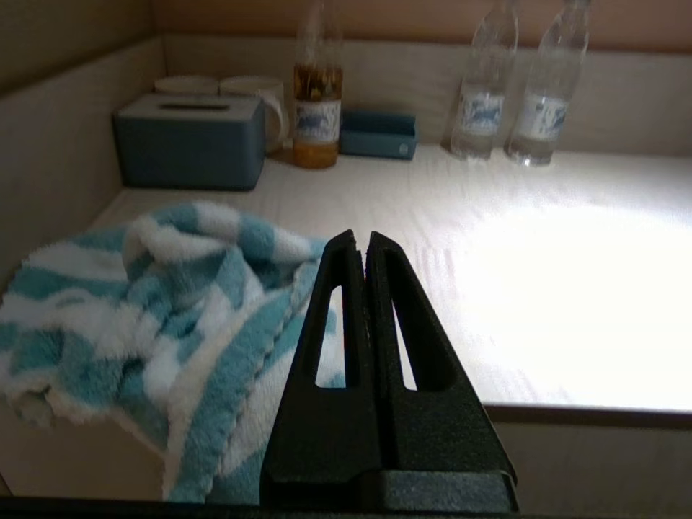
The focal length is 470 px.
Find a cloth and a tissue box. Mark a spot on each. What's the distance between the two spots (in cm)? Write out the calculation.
Cloth: at (153, 308), depth ≈ 32.3 cm
Tissue box: at (191, 146), depth ≈ 54.9 cm
Offset across the image ≈ 17.3 cm
Depth offset = 54.9 − 32.3 = 22.6 cm
Distance = √(offset across the image² + depth offset²) = √(17.3² + 22.6²) = 28.5 cm
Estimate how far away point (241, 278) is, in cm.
36.2
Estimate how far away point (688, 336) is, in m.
0.39
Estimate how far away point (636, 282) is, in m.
0.46
